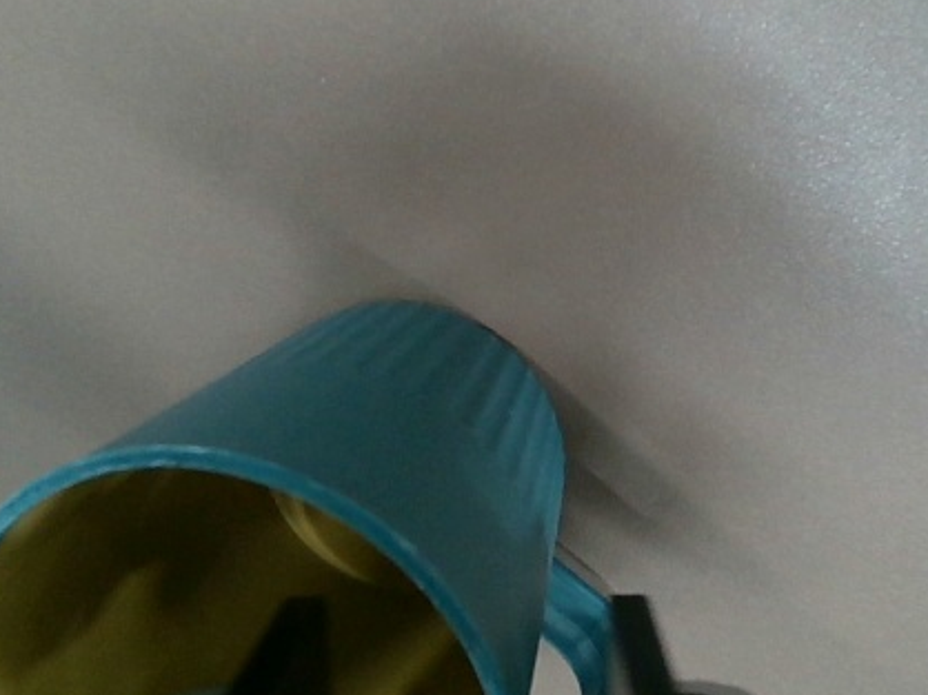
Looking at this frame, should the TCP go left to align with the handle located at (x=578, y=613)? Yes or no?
No
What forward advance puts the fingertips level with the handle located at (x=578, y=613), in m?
0.035
